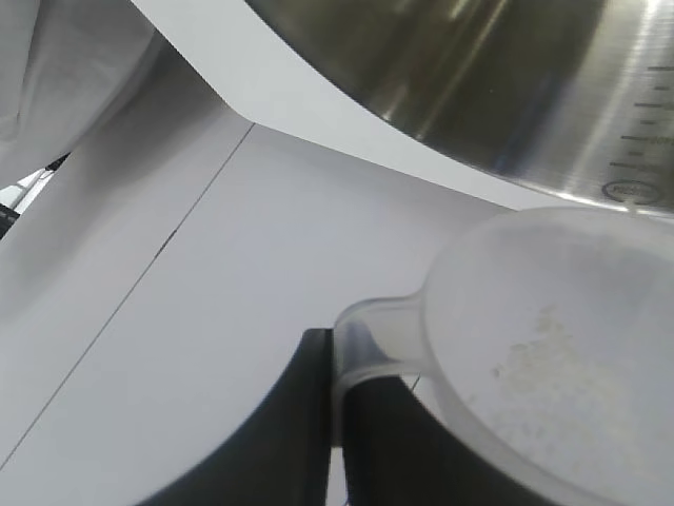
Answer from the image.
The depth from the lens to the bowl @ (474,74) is 0.186 m.
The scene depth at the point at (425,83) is 0.190 m.
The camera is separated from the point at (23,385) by 0.715 m.
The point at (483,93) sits 0.183 m from the camera.
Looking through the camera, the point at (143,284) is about 0.713 m away.
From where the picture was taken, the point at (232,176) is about 0.753 m away.
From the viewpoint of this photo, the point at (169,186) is 0.806 m away.
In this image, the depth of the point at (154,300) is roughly 0.688 m.
